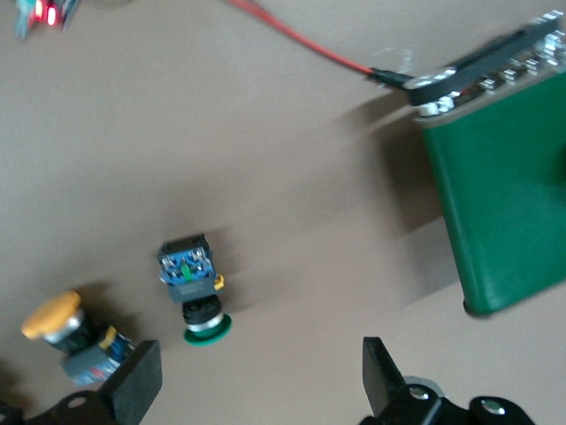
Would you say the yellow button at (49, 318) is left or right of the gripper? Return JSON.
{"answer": "left"}
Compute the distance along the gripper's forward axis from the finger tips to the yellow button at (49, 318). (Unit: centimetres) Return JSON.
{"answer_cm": 7.0}
